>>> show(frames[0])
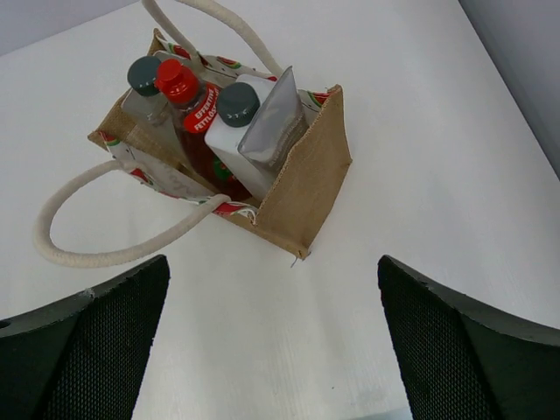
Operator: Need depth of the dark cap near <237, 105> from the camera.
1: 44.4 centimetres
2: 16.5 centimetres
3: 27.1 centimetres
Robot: 3: 27.1 centimetres
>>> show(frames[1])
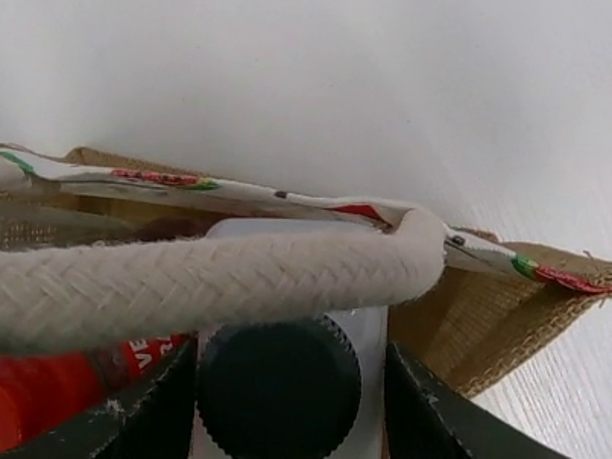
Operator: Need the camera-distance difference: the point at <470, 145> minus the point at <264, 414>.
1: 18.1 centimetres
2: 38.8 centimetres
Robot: 1: 18.1 centimetres
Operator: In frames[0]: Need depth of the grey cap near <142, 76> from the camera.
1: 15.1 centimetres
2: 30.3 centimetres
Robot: 2: 30.3 centimetres
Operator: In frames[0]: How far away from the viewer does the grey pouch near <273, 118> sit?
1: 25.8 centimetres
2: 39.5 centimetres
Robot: 1: 25.8 centimetres
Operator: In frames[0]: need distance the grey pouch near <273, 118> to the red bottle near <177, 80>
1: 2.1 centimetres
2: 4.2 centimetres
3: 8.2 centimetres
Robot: 3: 8.2 centimetres
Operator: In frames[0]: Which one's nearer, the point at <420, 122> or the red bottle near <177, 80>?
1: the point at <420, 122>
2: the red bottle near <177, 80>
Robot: 2: the red bottle near <177, 80>
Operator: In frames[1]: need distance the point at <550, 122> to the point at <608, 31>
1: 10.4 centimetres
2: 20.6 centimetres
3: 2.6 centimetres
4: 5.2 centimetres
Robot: 4: 5.2 centimetres
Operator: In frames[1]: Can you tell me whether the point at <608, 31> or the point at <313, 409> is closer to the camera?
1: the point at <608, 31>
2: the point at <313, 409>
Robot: 2: the point at <313, 409>
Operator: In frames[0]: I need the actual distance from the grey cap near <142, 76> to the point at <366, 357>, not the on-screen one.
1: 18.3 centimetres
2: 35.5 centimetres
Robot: 2: 35.5 centimetres
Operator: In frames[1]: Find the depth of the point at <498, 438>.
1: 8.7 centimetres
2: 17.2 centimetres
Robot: 1: 8.7 centimetres
